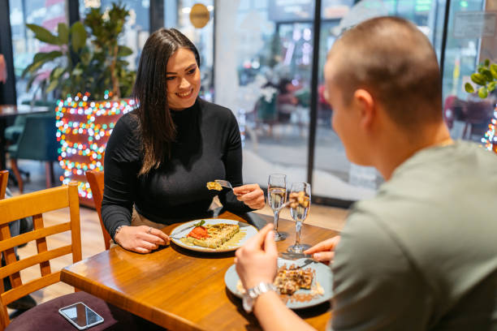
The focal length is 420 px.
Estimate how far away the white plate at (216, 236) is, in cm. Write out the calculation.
Edge pixels: (170, 235), (255, 234)
True size ≈ 29.0 cm
Size in pixels = √((255 − 170)² + (235 − 234)²) = 85 px
Depth = focal length × true size ÷ size in pixels = 420 × 29.0 ÷ 85 = 143.3 cm
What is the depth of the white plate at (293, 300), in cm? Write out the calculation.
Edge pixels: (223, 281), (332, 284)
True size ≈ 28.2 cm
Size in pixels = √((332 − 223)² + (284 − 281)²) = 109 px
Depth = focal length × true size ÷ size in pixels = 420 × 28.2 ÷ 109 = 108.7 cm
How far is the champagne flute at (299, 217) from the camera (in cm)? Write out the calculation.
Edge pixels: (300, 182), (298, 254)
True size ≈ 22.5 cm
Size in pixels = √((300 − 298)² + (254 − 182)²) = 72 px
Depth = focal length × true size ÷ size in pixels = 420 × 22.5 ÷ 72 = 131.2 cm
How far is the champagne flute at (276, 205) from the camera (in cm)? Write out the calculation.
Edge pixels: (277, 173), (277, 241)
True size ≈ 22.2 cm
Size in pixels = 241 − 173 = 68 px
Depth = focal length × true size ÷ size in pixels = 420 × 22.2 ÷ 68 = 137.1 cm
